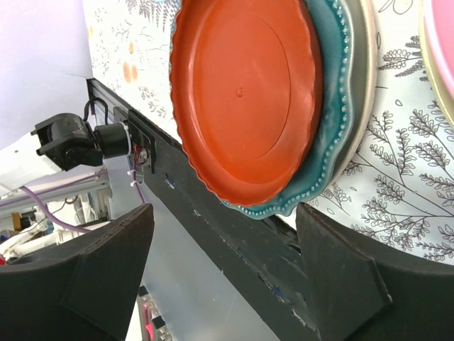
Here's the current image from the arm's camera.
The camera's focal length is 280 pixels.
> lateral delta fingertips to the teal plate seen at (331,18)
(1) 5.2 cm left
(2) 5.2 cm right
(2)
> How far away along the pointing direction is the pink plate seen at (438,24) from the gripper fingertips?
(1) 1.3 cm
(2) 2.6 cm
(2)
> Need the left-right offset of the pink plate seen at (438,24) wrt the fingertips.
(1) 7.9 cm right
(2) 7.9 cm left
(1)
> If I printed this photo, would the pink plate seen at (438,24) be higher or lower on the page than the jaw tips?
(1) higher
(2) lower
(1)
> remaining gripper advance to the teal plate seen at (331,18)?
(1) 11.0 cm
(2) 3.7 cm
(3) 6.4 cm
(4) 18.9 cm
(3)
